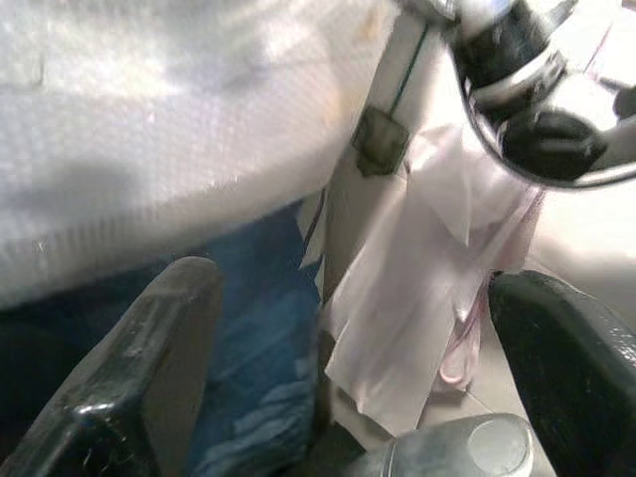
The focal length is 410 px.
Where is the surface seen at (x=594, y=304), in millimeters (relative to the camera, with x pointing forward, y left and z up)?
(75, -51, -12)

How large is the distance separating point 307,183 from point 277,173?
8.1cm

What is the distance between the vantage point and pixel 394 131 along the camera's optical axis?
0.574 m

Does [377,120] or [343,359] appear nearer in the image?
[377,120]

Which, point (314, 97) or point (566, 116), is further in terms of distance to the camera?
point (314, 97)

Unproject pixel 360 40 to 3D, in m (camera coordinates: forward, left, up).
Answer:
(0.383, -0.037, 0.190)

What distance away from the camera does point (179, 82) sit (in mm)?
267

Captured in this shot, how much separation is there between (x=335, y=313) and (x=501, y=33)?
559 millimetres

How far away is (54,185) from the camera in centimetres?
24.6

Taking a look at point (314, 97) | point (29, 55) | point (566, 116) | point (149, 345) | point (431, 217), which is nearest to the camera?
point (149, 345)

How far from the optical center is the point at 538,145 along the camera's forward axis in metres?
0.271

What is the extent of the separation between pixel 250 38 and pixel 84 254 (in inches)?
7.89

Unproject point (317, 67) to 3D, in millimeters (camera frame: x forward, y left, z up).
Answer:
(362, 3, 155)

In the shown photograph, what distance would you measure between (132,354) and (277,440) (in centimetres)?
68.3

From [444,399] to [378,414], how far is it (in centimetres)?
14.7

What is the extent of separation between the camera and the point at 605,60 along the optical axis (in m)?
0.446

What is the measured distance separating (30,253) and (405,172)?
46.5 cm

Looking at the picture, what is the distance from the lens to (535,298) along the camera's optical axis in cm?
8.4

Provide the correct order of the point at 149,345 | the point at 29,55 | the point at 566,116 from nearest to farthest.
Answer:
the point at 149,345, the point at 29,55, the point at 566,116

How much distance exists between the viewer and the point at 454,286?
0.542 meters

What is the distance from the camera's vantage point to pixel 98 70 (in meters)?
0.227

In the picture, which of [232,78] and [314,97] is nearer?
[232,78]

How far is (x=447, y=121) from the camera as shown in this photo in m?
0.510
